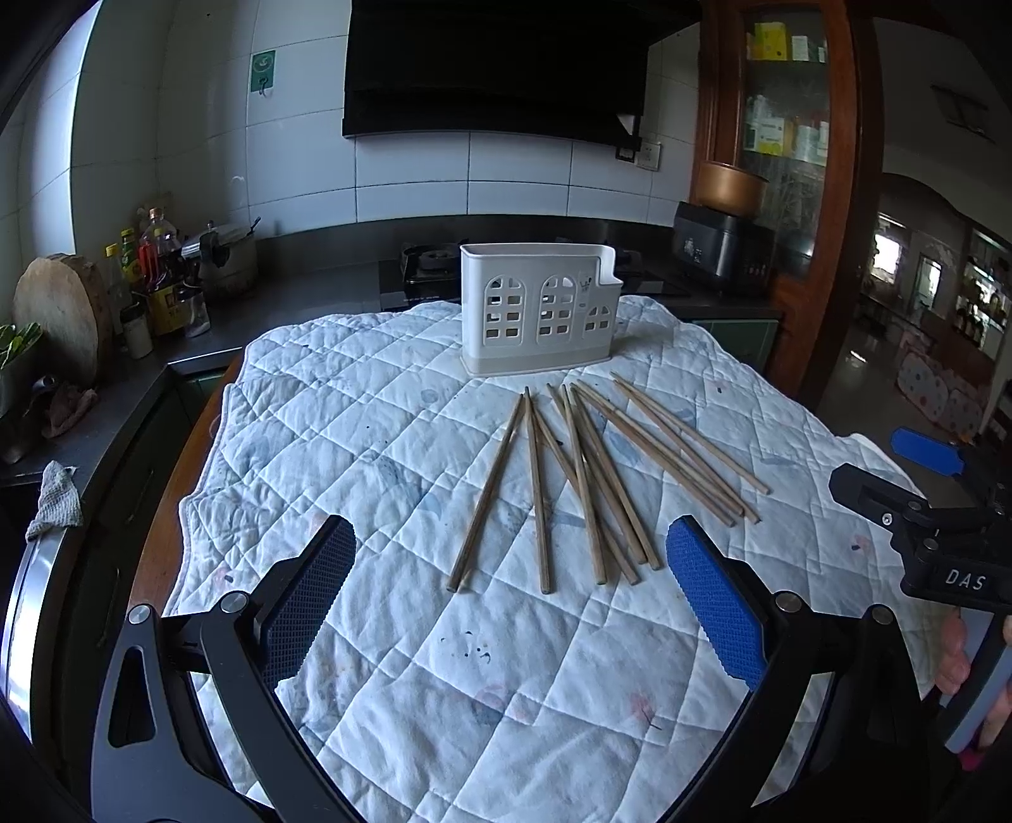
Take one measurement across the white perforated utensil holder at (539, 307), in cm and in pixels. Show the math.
Actual size ≈ 15.6 cm
Edges: (540, 243), (542, 370)
Apparent size = sqrt((542 - 540)^2 + (370 - 243)^2) = 127 px
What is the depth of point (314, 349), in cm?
50.1
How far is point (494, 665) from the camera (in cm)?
18.7
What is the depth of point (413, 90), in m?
0.748
